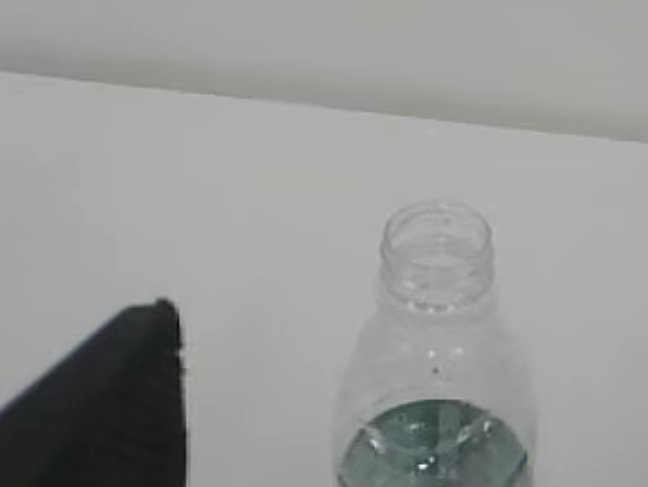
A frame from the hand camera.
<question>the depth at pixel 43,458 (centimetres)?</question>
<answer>Somewhere near 9.2 centimetres.</answer>
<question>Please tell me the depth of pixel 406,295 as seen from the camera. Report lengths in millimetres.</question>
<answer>The depth is 284 millimetres.</answer>
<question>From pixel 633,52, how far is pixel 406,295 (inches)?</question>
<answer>Roughly 14.3 inches.</answer>
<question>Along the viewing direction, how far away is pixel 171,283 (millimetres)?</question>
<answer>About 545 millimetres from the camera.</answer>
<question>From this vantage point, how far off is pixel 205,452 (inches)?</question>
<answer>18.4 inches or so.</answer>
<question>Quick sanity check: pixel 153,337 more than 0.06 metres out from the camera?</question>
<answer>yep</answer>
